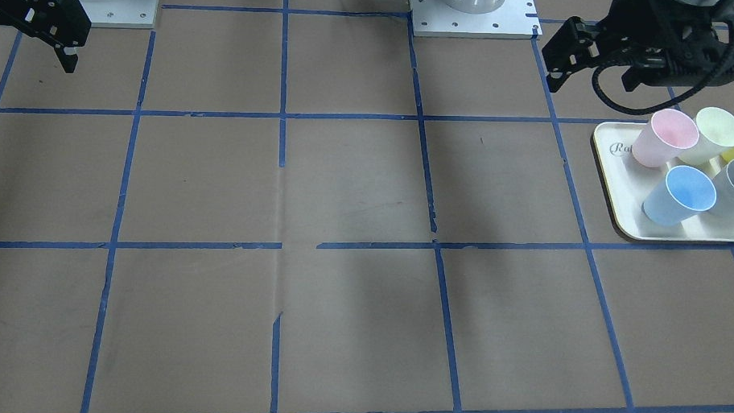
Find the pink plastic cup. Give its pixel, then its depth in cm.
(666, 135), 93.1 cm
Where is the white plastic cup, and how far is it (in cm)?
(719, 130), 93.5 cm
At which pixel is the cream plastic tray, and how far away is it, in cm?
(624, 183), 93.6 cm
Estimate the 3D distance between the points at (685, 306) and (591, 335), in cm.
16.0
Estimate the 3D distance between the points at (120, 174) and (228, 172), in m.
0.172
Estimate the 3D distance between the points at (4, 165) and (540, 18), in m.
1.006
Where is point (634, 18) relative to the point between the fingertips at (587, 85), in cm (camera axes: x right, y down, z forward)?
-2.1, -4.2, -13.5
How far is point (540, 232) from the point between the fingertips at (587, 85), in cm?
31.3
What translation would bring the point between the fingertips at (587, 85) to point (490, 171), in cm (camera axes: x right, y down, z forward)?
-2.5, 10.2, 29.5
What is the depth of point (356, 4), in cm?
110.4
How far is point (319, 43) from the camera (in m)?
1.056
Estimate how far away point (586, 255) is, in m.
0.865
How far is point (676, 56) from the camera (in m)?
0.465
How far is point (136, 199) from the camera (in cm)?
88.1
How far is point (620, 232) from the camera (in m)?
0.887
